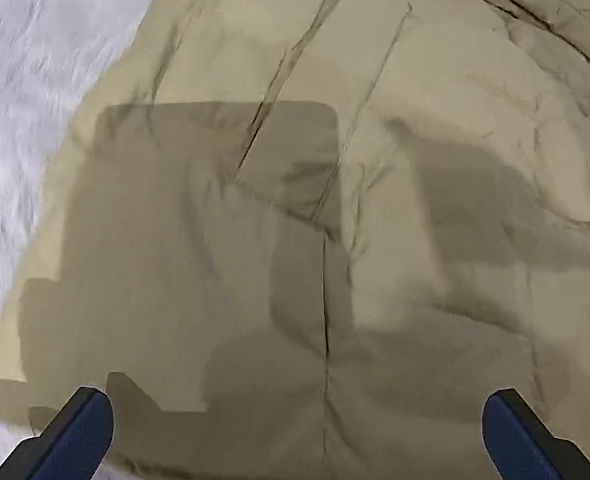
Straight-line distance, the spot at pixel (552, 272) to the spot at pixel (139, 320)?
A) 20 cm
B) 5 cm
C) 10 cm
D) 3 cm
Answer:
A
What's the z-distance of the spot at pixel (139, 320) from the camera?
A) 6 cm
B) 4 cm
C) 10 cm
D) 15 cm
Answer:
D
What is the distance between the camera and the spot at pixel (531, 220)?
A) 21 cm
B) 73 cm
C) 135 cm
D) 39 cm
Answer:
A
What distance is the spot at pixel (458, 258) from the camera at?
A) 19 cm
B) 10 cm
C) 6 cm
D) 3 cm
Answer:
A
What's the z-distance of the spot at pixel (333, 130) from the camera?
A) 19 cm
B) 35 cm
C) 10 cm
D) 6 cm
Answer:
A
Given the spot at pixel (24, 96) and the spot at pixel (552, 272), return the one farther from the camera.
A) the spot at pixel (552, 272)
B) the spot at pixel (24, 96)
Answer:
A
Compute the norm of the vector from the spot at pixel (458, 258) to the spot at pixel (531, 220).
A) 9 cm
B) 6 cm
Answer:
B
